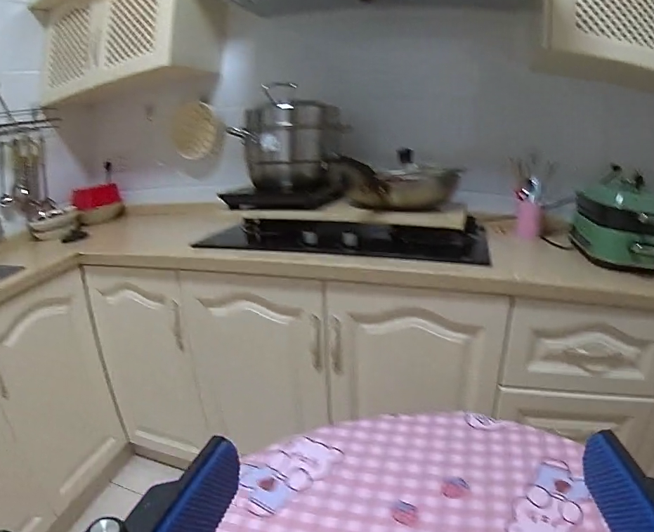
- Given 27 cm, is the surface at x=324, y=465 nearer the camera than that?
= no
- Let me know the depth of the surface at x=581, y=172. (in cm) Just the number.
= 118.4
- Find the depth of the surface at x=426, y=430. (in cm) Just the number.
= 50.8
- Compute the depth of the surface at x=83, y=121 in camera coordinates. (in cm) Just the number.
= 166.1
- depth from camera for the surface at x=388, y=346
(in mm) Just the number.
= 946
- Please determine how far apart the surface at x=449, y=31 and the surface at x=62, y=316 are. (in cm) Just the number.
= 146.1
